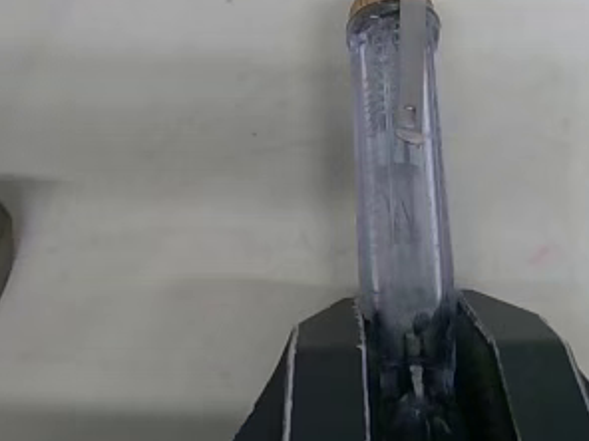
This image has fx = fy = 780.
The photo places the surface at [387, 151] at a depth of 104 mm.
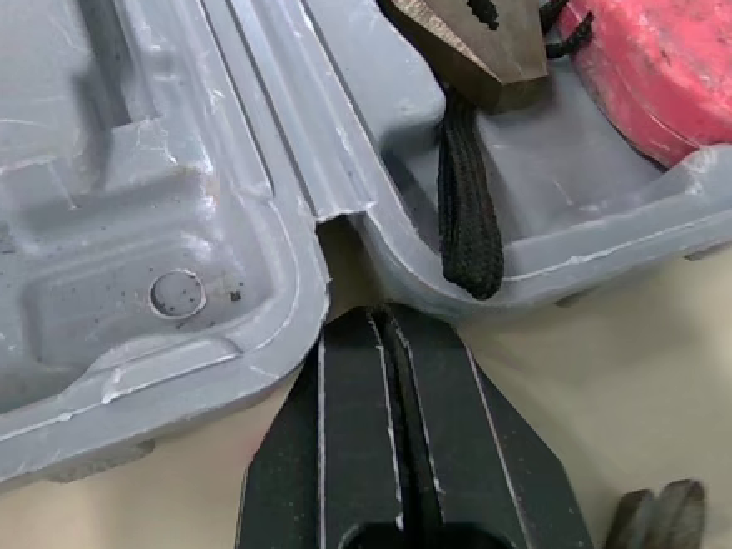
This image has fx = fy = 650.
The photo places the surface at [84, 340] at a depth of 87 mm.
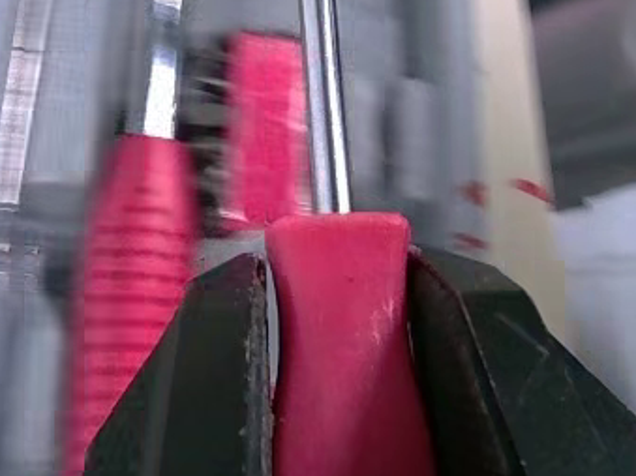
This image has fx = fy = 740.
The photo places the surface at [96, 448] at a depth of 63 mm.
